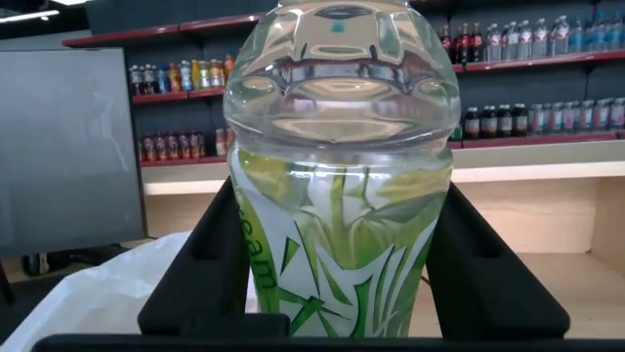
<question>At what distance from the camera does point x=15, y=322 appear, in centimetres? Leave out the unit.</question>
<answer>42.0</answer>
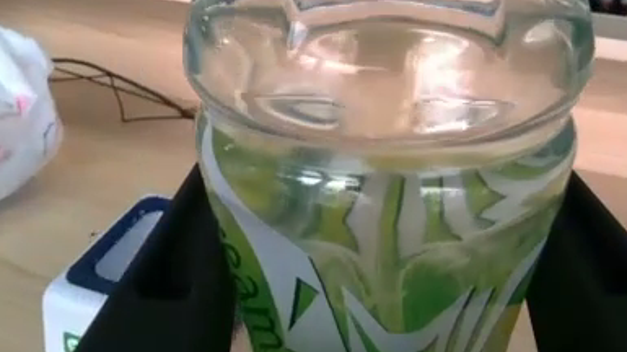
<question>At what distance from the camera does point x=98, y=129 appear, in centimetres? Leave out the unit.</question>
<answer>60.5</answer>
